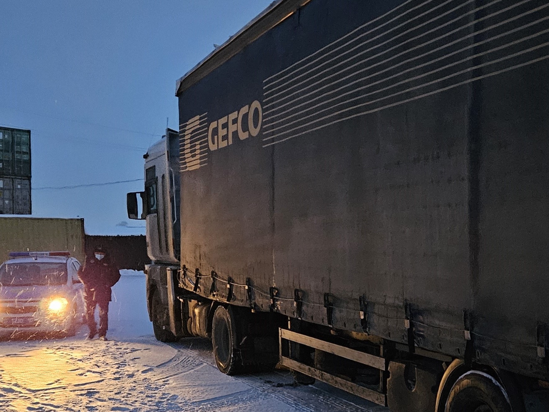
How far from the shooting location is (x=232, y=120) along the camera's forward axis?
25.9ft

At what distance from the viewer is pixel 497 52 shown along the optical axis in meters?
3.63

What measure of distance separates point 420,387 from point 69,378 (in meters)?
5.03

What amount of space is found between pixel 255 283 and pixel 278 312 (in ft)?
2.02

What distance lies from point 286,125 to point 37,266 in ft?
27.8

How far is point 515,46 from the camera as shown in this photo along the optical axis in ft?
11.5

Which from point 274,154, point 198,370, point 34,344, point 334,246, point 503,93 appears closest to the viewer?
point 503,93

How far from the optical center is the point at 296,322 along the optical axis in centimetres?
673

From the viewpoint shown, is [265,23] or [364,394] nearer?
[364,394]

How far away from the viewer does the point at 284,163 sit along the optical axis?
21.3ft

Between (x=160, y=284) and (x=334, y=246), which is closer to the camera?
(x=334, y=246)

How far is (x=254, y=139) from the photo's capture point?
7261mm

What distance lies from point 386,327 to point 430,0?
2251 mm

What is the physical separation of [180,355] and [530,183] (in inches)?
297

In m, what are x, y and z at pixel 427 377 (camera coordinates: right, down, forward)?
(1.07, 1.20, 4.61)

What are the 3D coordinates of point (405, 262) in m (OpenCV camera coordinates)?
(0.90, 0.39, 4.53)

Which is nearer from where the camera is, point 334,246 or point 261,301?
point 334,246

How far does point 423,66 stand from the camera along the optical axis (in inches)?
169

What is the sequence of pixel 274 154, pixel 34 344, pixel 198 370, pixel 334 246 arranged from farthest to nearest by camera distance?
1. pixel 34 344
2. pixel 198 370
3. pixel 274 154
4. pixel 334 246

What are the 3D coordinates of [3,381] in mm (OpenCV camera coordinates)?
(-3285, 2130, 7951)

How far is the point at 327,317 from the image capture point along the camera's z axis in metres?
5.56

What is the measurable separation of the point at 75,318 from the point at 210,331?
3.78 m

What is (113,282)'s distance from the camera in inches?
480
